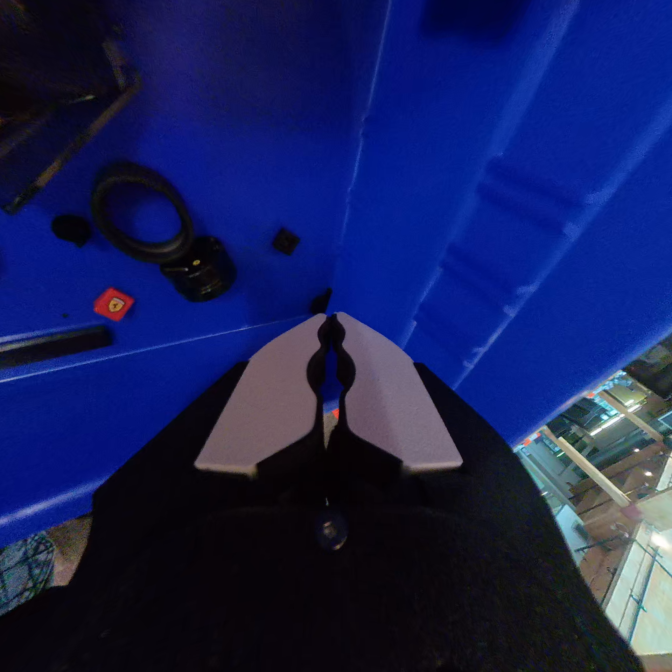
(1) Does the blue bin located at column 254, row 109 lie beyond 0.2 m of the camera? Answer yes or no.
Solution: no
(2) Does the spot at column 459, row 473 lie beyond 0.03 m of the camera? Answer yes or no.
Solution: yes
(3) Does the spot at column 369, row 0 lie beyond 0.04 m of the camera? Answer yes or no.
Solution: yes
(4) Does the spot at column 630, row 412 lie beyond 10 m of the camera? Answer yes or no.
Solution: no
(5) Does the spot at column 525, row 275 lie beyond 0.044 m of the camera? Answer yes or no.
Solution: yes
